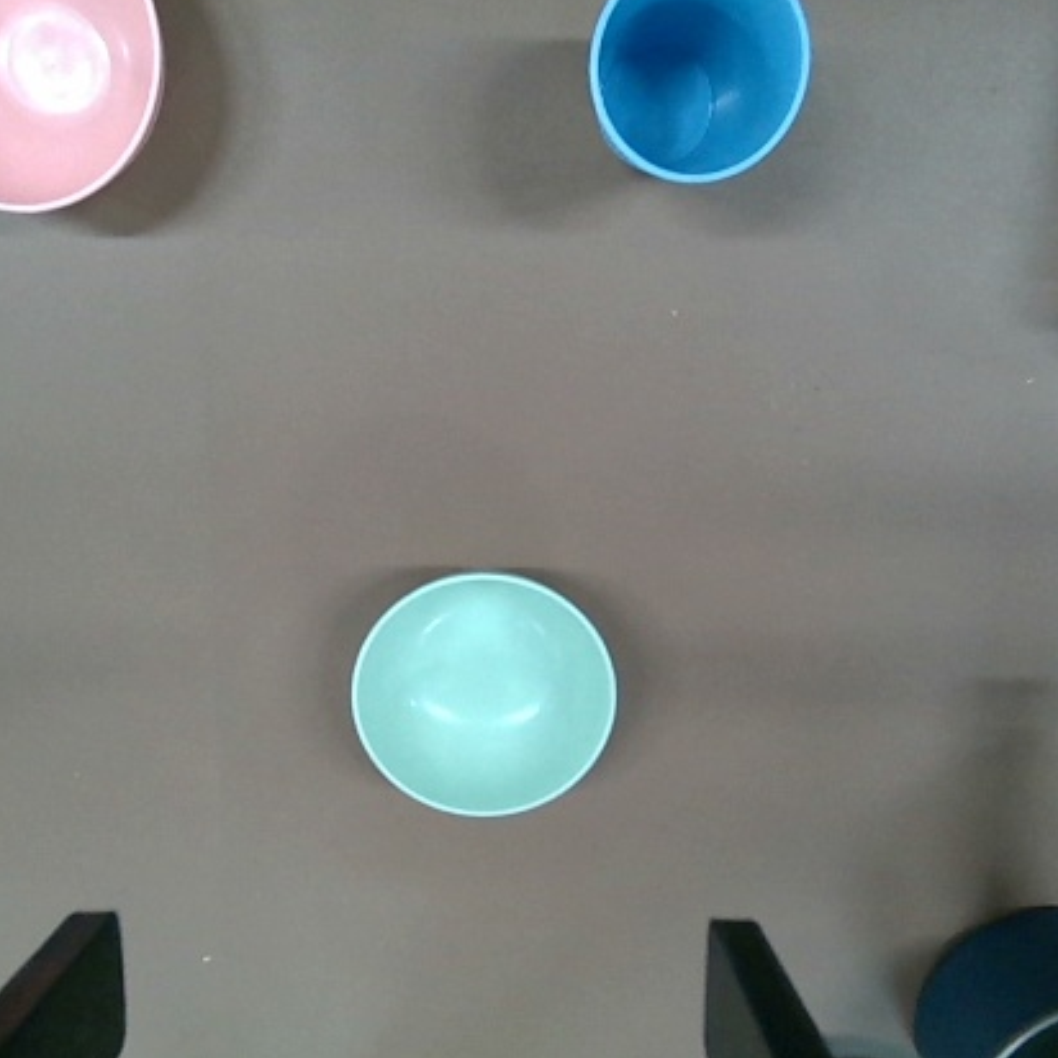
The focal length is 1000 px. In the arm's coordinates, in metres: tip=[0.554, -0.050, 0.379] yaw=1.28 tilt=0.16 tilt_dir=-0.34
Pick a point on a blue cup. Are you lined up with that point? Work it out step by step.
Blue cup: pixel (702, 50)
Spot straight below the gripper: (466, 492)
Offset right in the image ≈ 0.113 m
Offset up in the image ≈ 0.211 m
Image right, in the arm's axes = (cos(yaw), sin(yaw)) = (cos(1.28), sin(1.28)) = (0.287, 0.958)
Image up, in the arm's axes = (-sin(yaw), cos(yaw)) = (-0.958, 0.287)
Move = offset right × image right + offset up × image up = 0.113 × (0.287, 0.958) + 0.211 × (-0.958, 0.287) = (-0.170, 0.169) m
Goal = tip + move = (0.554, -0.050) + (-0.170, 0.169) = (0.384, 0.119) m
Distance to move = √((-0.170)² + 0.169²) = 0.240 m
Lined up (within 0.02 m)? 0.240 ≥ 0.02, so no
